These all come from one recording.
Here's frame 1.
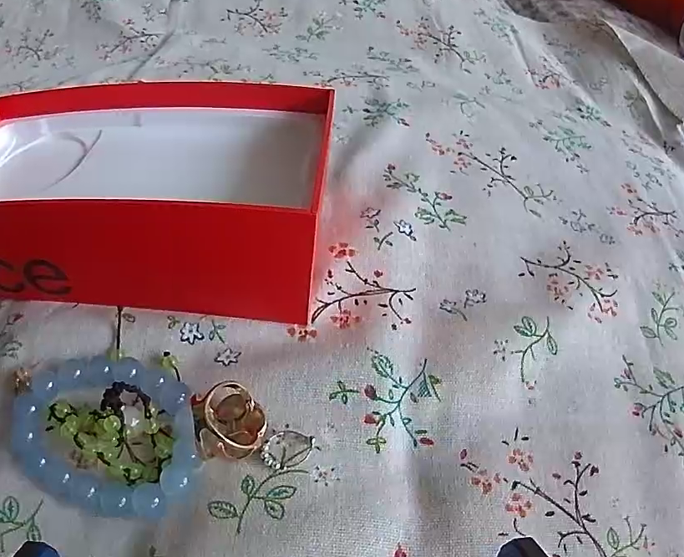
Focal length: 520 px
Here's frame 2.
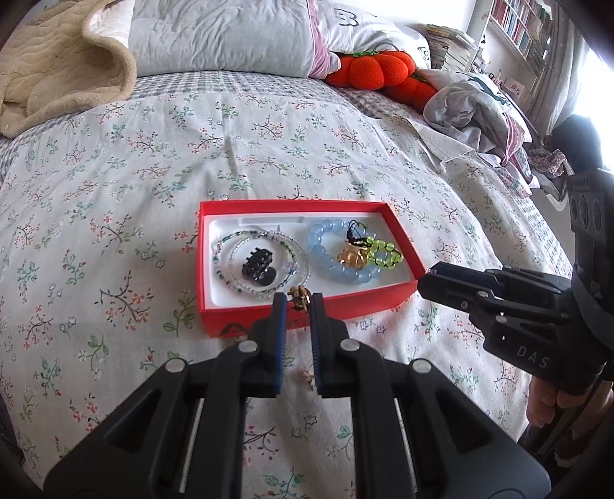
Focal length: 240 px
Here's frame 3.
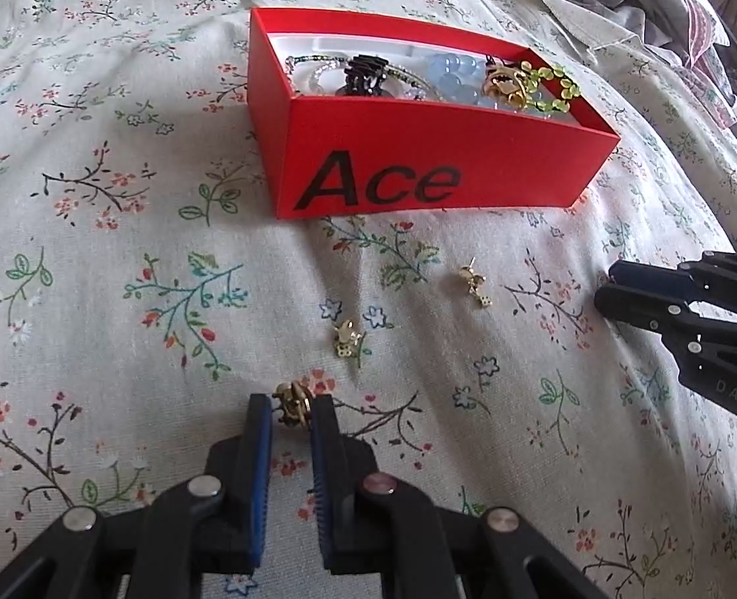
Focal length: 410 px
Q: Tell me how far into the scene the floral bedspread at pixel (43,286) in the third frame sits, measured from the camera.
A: 117 mm
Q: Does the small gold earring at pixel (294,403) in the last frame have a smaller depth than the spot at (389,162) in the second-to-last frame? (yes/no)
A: yes
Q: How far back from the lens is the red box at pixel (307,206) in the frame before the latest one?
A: 204 mm
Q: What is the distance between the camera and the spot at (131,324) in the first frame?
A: 191 mm
